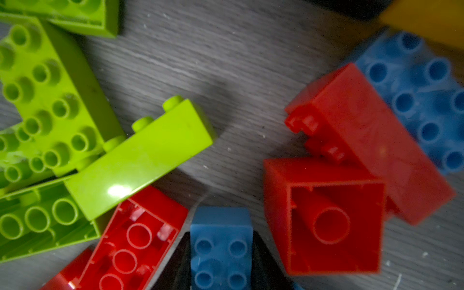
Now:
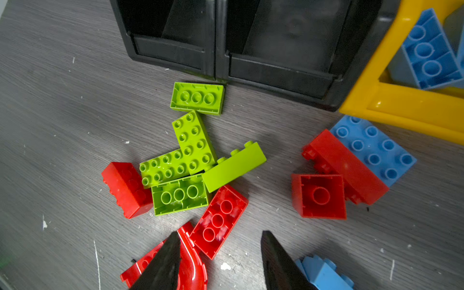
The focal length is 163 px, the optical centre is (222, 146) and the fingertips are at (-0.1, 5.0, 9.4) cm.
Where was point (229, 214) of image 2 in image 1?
[145, 248]
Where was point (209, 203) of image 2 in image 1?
[101, 233]
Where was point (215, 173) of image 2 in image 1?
[99, 177]
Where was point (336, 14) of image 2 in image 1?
out of view
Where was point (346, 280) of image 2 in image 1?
out of view
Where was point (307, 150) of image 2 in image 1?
[299, 115]
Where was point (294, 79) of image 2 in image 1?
out of view
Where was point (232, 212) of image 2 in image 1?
[152, 245]
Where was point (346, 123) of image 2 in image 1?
[384, 53]
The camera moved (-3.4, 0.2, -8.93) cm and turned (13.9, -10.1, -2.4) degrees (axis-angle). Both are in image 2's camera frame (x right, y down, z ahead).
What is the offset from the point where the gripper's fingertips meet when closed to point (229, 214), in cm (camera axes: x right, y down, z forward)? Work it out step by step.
In image 1: (145, 248)
Lens distortion: small
Corrected for the turn = (145, 248) rotated by (-13.9, 10.1, 2.4) degrees = (161, 299)
Disparity in y = 299 - 214 = 85 px
Pixels from centre = 299 - 146 = 153 px
Depth = (focal length * move down - pixels from centre * move ahead) / disparity = (163 * 0.2 - 153 * (-8.93)) / 85 = (32.6 - (-1366.29)) / 85 = 1398.89 / 85 = 16.5 cm
Right of the camera ≈ 0.7 cm
Down from the camera ≈ 6.5 cm
From the fingertips = (right, down, depth) - fingertips = (0.7, 6.5, 16.5) - (-0.1, 5.0, 9.4) = (0.8, 1.5, 7.1) cm
Is that point where the fingertips would close? no
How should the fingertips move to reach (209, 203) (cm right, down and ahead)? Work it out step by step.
In image 1: (101, 233)
Lens distortion: small
Corrected for the turn = (101, 233) rotated by (-13.9, 10.1, 2.4) degrees = (121, 272)
Disparity in x = 121 - 209 = -88 px
Pixels from centre = 121 - 222 = -101 px
Depth = (focal length * move right - pixels from centre * move ahead) / disparity = (163 * (-3.4) - (-101) * (-8.93)) / (-88) = (-554.2 - 901.93) / (-88) = -1456.13 / (-88) = 16.5 cm
Right of the camera ≈ -1.4 cm
Down from the camera ≈ 5.4 cm
From the fingertips = (right, down, depth) - fingertips = (-1.4, 5.4, 16.5) - (-0.1, 5.0, 9.4) = (-1.3, 0.4, 7.1) cm
Is that point where the fingertips would close? no
